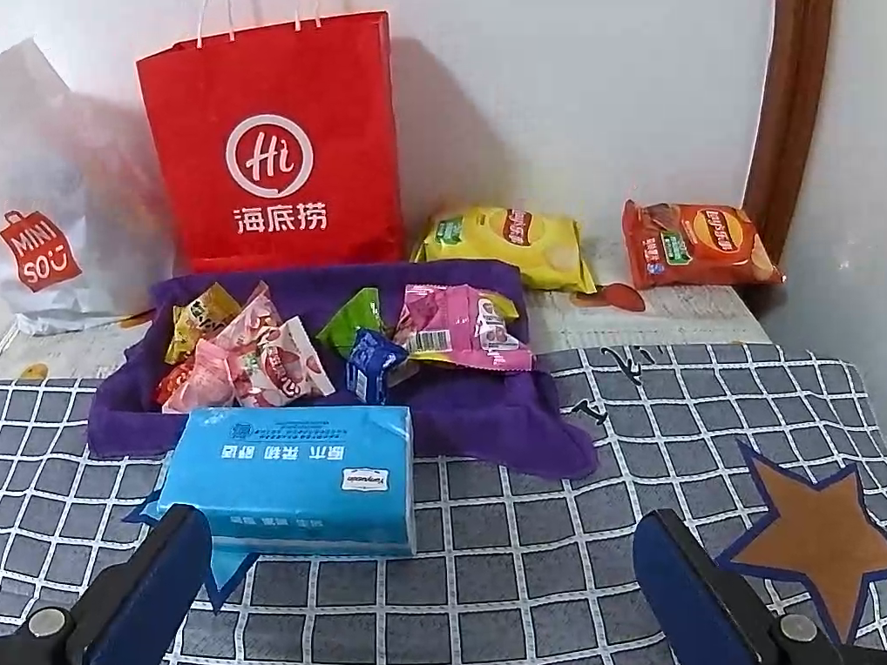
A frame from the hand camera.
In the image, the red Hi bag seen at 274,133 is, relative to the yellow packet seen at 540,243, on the left.
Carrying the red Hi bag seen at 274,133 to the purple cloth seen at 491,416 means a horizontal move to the right in the frame.
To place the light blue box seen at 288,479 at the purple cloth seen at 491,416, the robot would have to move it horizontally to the right in the image.
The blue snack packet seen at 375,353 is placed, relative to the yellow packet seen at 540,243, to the left in this shot.
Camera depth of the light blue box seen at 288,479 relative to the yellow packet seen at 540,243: closer.
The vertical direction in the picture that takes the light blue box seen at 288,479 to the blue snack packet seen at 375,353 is up.
